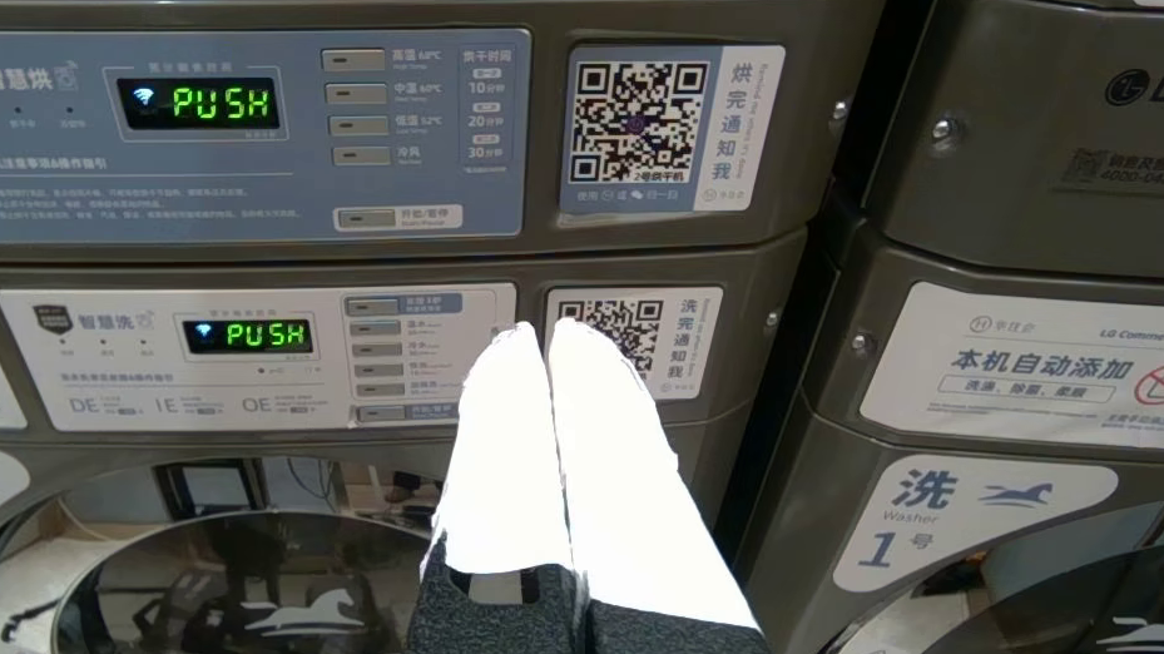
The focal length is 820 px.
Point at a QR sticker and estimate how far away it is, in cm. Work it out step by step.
Pixel: (639, 95)
Opposite edges: (571, 121), (699, 122)
Apparent span = √((699 - 571)² + (122 - 121)²) = 128 px
Physical span ≈ 6.2 cm
Distance from the camera = focal length × physical span / apparent span = 820 × 6.2 / 128 = 39.7 cm
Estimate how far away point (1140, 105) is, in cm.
37.1
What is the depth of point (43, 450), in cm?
51.3
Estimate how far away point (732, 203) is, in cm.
42.3
